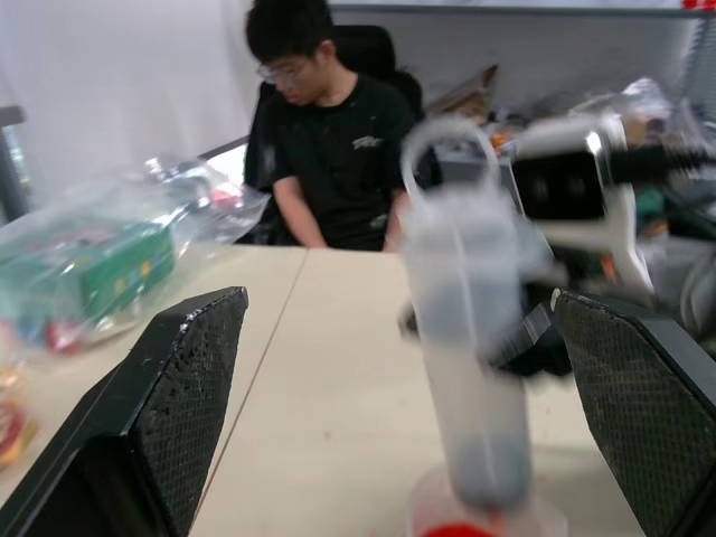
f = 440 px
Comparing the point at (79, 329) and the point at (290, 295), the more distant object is the point at (290, 295).
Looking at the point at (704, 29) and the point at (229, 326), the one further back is the point at (704, 29).
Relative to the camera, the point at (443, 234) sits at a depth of 0.148 m.
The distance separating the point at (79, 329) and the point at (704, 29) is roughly 1.879 m.
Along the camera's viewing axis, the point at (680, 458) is 0.062 m out.
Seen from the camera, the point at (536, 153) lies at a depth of 0.210 m.
